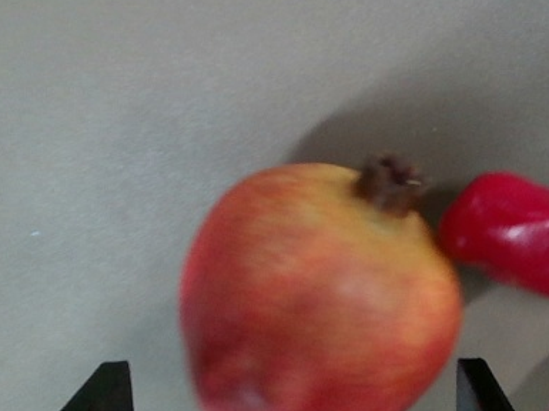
Determine the lateral and vertical displacement of the end effector required to align it with the apple near column 321, row 310 in the gripper's own frame. [cm] Format: JSON Use signs: + is right and up. Answer: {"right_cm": 0.8, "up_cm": 3.0}
Could you estimate how far the apple near column 321, row 310 is from the camera? [cm] Format: JSON Answer: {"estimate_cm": 12.9}
